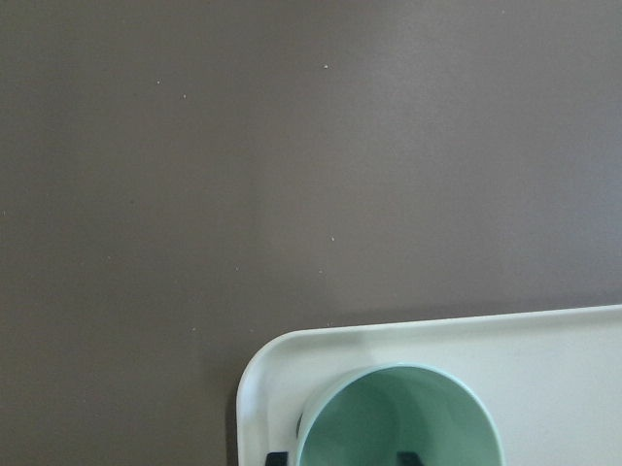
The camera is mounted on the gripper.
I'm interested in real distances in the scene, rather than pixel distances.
Q: how far apart point (366, 204) and point (600, 67)
Reply in plain English.
A: I get 0.190m.
Q: Does point (600, 67) fall at a range of less than 0.43m from the camera? Yes or no?
A: Yes
Q: Find the distance between point (251, 176) and the camera. Reply in plain English.
A: I'd estimate 0.258m.
